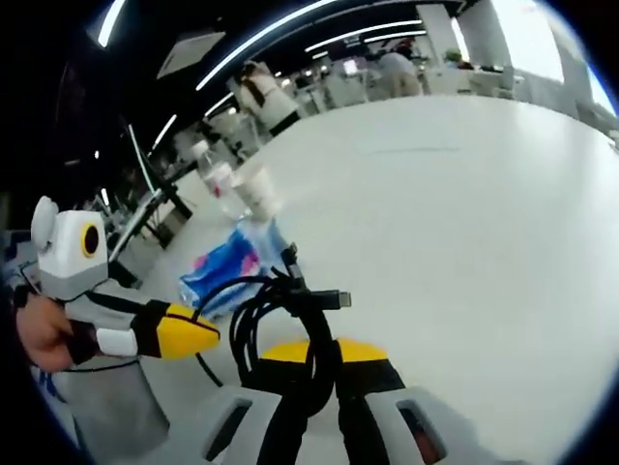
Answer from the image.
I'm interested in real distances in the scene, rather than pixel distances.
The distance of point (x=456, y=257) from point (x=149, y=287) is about 63.4 cm.
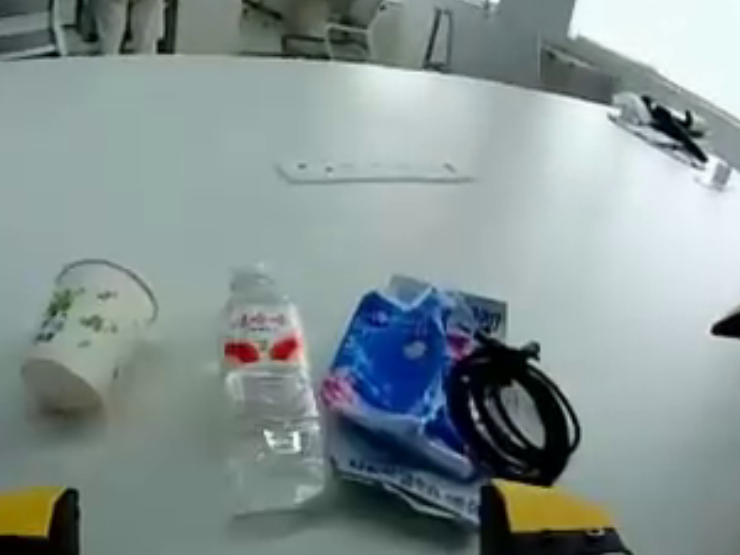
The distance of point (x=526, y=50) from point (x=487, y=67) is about 35.6 cm.
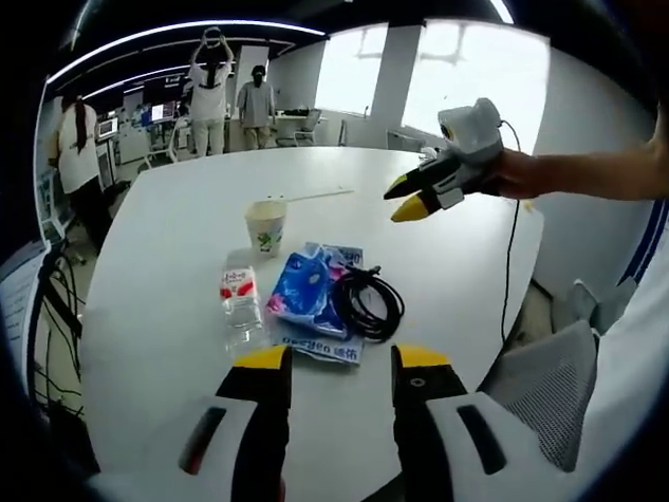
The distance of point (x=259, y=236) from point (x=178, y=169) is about 69.8 cm.
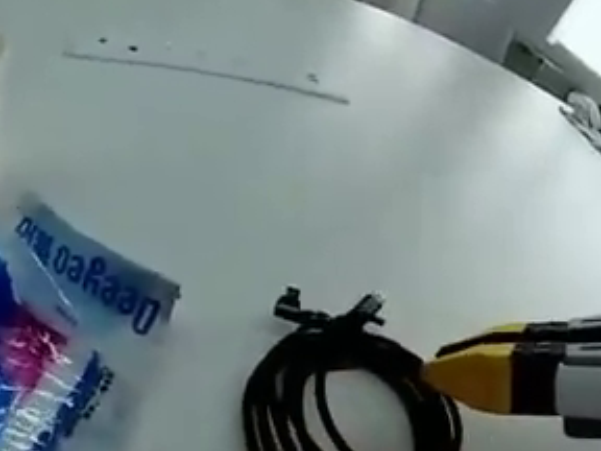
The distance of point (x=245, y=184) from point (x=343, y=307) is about 10.7 cm.
